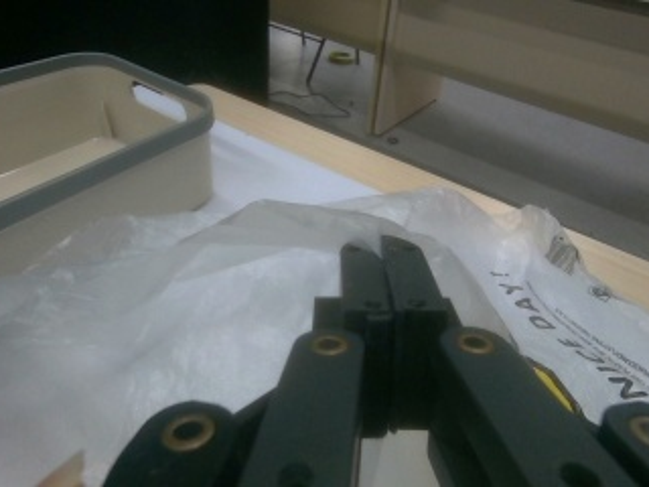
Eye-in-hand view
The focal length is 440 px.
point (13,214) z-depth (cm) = 26
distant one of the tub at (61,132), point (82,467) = tub at (61,132)
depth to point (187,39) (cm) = 136
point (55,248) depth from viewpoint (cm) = 29
